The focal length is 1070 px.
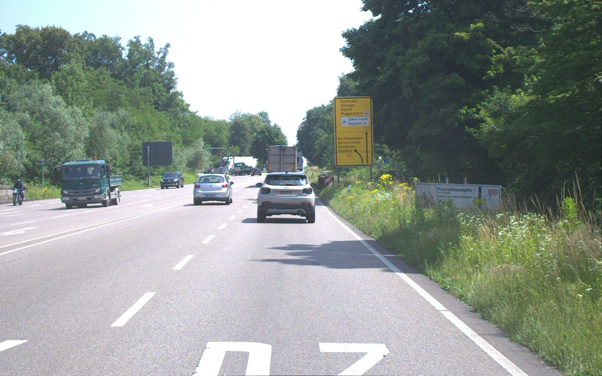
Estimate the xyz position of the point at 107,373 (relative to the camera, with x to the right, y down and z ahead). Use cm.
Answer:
(-144, 142, 812)

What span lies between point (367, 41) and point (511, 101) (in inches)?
551

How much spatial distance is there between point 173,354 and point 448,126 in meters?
42.5

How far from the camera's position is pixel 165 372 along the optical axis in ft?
26.7

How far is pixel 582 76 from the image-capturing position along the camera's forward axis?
34533 millimetres

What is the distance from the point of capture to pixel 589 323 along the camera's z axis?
8.54 m

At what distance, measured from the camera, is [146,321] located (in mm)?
10796

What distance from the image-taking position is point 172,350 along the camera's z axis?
912 cm

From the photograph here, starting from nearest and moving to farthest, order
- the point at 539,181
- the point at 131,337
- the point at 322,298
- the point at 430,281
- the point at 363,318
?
the point at 131,337
the point at 363,318
the point at 322,298
the point at 430,281
the point at 539,181

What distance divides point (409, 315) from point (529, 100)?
33.7 metres

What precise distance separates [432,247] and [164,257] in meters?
4.57

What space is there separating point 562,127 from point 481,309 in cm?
2433

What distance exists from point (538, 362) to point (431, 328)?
1.97 meters

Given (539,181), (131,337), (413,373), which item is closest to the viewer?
(413,373)

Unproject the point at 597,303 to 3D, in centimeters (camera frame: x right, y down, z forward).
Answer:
(267, 106, 958)

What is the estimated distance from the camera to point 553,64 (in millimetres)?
37544

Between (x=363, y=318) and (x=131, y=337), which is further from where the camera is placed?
(x=363, y=318)

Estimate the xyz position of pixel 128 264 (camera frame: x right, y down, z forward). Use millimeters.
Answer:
(-2695, 1258, 16975)

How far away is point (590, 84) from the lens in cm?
3697

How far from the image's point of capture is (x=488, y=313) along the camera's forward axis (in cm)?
1148

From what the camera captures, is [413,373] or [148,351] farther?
[148,351]

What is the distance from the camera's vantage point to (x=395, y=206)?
26800 millimetres

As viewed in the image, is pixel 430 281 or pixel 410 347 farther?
pixel 430 281
